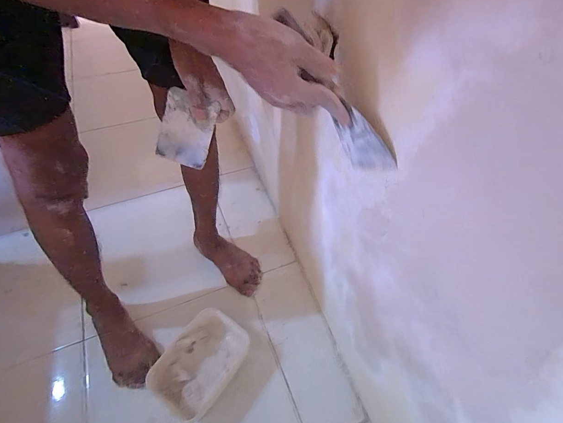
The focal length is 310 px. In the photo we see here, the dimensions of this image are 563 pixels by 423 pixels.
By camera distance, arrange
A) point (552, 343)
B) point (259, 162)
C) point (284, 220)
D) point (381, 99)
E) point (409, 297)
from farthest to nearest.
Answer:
point (259, 162) > point (284, 220) > point (409, 297) > point (381, 99) > point (552, 343)

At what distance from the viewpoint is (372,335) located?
1.647 feet

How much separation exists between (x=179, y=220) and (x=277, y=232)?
0.298 metres

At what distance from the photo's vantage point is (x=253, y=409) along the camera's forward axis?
65.4cm

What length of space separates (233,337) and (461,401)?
19.48 inches

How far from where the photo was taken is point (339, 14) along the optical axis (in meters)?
0.356

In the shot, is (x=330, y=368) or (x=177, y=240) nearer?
(x=330, y=368)

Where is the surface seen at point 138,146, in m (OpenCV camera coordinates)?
(-0.514, -0.233, 1.114)

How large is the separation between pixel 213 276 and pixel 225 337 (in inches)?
8.76

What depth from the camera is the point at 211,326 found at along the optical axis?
72.7 cm

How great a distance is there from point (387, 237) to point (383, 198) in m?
0.050

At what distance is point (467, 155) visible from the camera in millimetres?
240

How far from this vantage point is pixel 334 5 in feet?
1.187

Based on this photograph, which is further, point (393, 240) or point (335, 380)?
point (335, 380)

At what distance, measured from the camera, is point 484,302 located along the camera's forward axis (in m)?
0.256

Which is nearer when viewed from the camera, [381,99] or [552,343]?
[552,343]

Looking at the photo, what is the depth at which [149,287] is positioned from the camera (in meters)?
0.791

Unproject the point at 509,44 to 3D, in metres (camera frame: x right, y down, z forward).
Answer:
(0.143, -0.105, 0.188)

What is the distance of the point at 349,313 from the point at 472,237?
36.3 centimetres

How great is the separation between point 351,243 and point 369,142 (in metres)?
0.194

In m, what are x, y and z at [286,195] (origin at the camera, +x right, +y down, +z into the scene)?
(0.014, -0.041, 0.790)

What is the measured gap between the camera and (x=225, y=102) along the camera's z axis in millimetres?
452

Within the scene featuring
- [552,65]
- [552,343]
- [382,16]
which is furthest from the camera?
[382,16]
